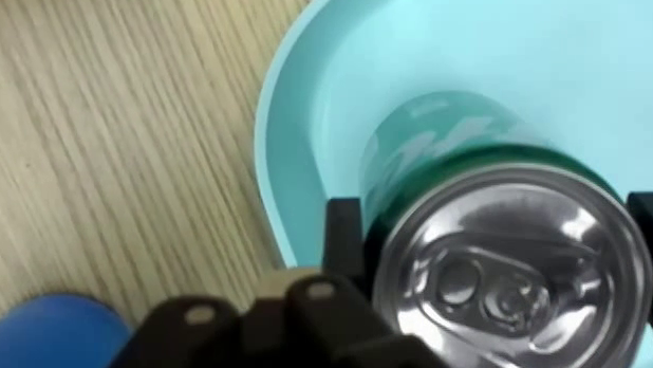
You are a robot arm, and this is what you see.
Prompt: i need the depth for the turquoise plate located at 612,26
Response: about 252 mm

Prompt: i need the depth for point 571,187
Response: about 142 mm

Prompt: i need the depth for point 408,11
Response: about 250 mm

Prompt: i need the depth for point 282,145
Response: about 246 mm

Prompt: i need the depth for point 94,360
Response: about 230 mm

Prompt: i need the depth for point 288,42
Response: about 232 mm

